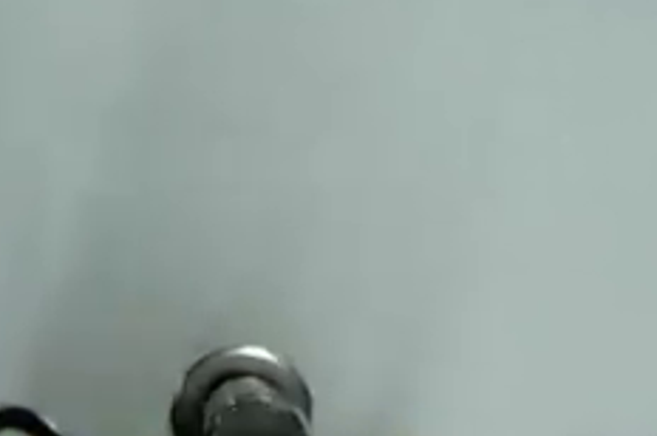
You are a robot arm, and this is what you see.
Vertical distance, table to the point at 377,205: 0 inches
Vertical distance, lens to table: 7 inches
